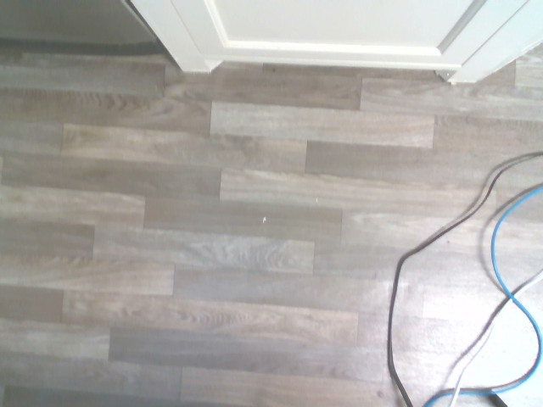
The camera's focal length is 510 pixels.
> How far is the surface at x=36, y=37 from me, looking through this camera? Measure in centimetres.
96.6 cm.
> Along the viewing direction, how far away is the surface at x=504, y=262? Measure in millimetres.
1022 mm.
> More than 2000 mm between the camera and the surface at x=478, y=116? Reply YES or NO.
NO.
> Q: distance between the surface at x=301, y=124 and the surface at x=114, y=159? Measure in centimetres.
38.8 cm.
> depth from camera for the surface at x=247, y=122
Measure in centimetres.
104.2 cm.
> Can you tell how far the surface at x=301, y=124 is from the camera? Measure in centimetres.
103.8 cm.
